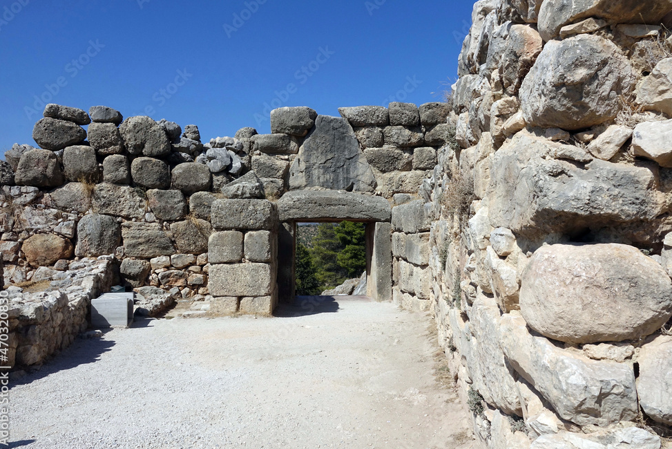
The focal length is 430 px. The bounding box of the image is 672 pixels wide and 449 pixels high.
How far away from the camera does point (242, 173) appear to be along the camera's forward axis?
787 centimetres

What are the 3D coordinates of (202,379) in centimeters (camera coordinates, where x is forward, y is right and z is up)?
(397, -123, -142)

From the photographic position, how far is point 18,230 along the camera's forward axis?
7275mm

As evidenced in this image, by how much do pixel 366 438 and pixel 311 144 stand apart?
596 centimetres

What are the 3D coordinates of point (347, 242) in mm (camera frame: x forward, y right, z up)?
(21174, 574, -875)

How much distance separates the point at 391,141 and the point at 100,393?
247 inches

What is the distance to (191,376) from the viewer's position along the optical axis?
405 cm

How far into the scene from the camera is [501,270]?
82.1 inches

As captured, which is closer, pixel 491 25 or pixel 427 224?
pixel 491 25

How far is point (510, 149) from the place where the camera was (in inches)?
83.8

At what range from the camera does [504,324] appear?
6.62 feet

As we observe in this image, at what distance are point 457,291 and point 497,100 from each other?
1.69 metres

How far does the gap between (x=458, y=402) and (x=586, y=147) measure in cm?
216

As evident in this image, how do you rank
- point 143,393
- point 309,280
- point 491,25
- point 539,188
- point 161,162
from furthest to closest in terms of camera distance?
1. point 309,280
2. point 161,162
3. point 143,393
4. point 491,25
5. point 539,188

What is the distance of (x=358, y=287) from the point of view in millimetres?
11860

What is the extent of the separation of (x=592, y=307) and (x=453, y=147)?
2.97 metres

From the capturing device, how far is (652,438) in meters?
1.38

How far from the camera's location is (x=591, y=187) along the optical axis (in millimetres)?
1552

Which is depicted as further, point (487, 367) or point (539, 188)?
point (487, 367)

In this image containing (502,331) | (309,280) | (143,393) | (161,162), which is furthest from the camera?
(309,280)

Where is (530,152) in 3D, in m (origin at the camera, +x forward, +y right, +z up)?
(1.89, 0.84, 0.31)

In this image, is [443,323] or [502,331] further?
[443,323]

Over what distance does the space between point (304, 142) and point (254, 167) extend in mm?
1039
